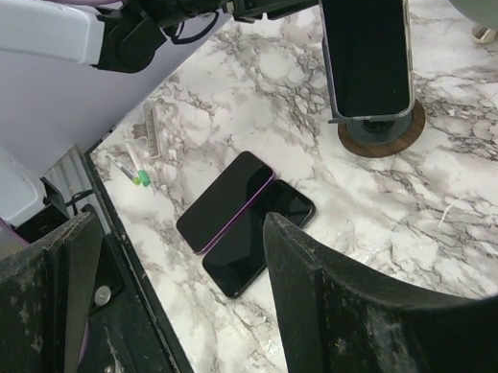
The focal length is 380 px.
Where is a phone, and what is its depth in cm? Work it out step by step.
Pixel: (248, 174)
Edges: (186, 241), (261, 161)
Apparent size = √((261 − 186)² + (241 − 161)²) = 110 px
True size ≈ 14.5 cm
Depth = focal length × true size / apparent size = 380 × 14.5 / 110 = 50.1 cm
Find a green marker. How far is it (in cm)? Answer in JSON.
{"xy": [144, 176], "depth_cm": 62.3}
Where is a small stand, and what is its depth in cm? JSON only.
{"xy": [371, 140], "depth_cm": 42.6}
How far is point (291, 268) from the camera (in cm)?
10.6
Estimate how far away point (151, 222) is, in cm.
56.6
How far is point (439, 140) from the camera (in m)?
0.394
